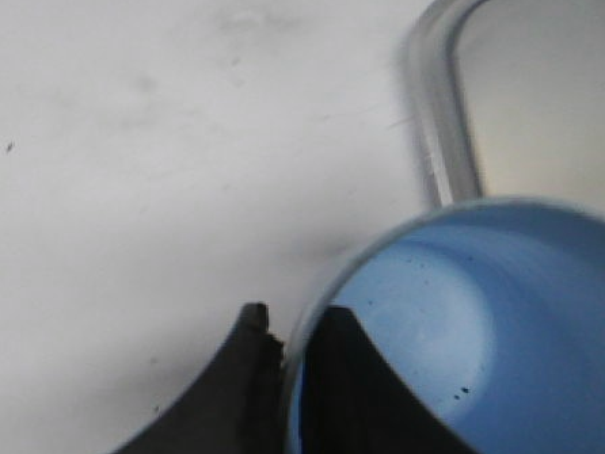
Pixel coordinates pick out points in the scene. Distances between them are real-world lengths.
Straight-line distance, the point at x=476, y=56 to the point at x=83, y=179: 0.133 m.
Straight-line distance, the point at x=539, y=102 to the point at x=501, y=338: 0.071 m.
Straight-line distance, the point at x=235, y=286 to the point at x=35, y=240: 0.067 m.
The point at x=476, y=56 has a depth from the camera of 0.199 m.
Relative to the camera, the point at x=83, y=179 sits at a depth of 0.223 m.
Seen from the camera, the point at x=235, y=286 lies further off than the point at x=501, y=338 by about 0.038 m.
The camera is separated from the point at x=35, y=240 by 0.220 m.
The distance from the camera to the point at x=539, y=102 comes out to 0.199 m.
